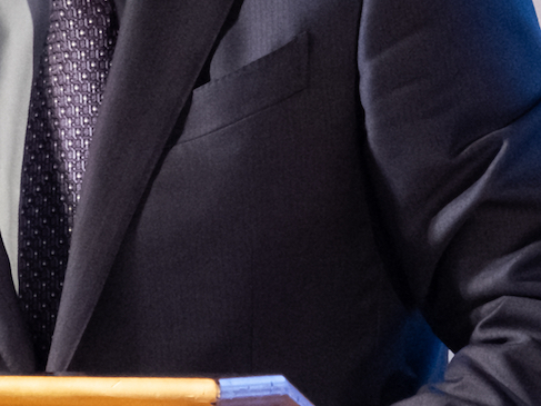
The tie with small dot pattern sits 4 feet from the camera.
